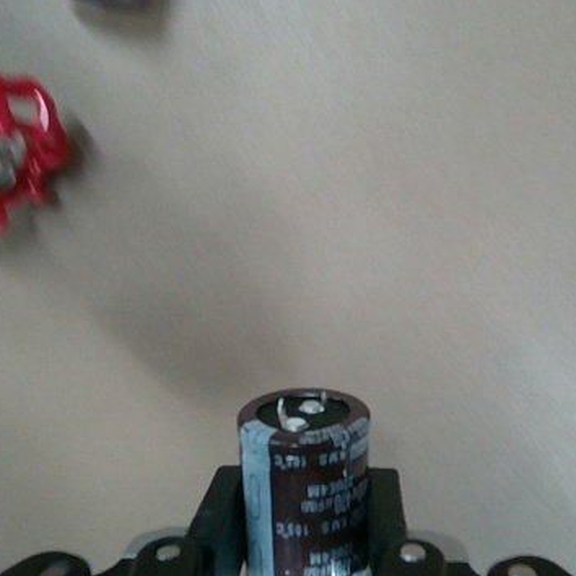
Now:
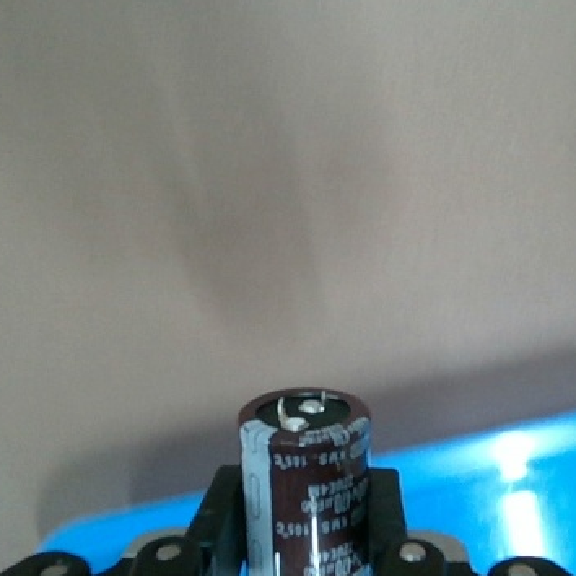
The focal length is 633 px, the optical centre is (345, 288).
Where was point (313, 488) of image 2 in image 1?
moved
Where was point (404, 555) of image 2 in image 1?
on the gripper
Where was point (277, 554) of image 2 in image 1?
moved
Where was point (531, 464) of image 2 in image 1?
out of view
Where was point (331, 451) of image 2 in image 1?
moved
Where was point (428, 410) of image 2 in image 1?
out of view
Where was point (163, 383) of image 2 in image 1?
out of view
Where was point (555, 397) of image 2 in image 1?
out of view
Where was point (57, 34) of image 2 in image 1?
out of view
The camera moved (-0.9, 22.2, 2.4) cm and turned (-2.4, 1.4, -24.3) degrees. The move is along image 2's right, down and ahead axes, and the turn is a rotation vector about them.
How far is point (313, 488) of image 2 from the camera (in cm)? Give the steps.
Same point in image 1: it moved, so can't triangulate
Depth by eye ≈ 13.2 cm
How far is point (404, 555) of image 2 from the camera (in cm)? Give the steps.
Same point in image 1: it moves with the camera, so can't triangulate
Depth by eye ≈ 11.7 cm
